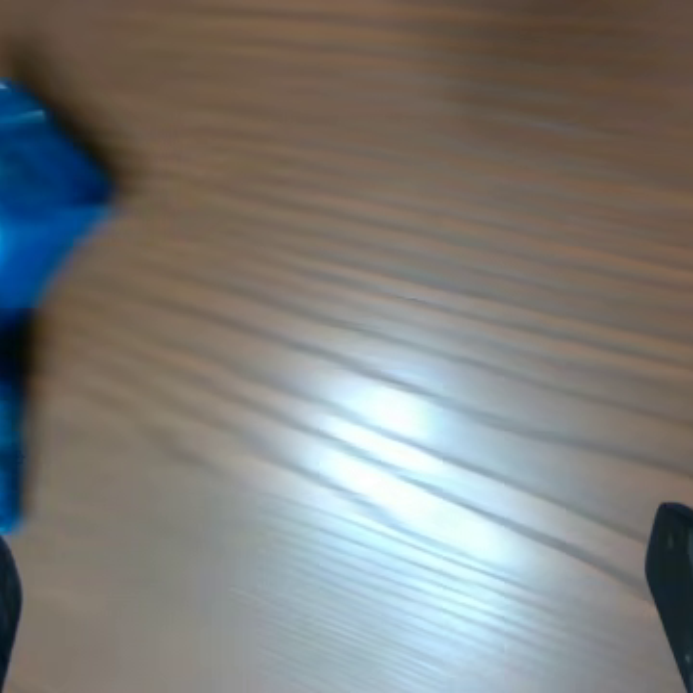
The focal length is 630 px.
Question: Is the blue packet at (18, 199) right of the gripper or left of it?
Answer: Left

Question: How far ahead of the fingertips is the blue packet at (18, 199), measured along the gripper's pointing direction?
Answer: 12.8 cm

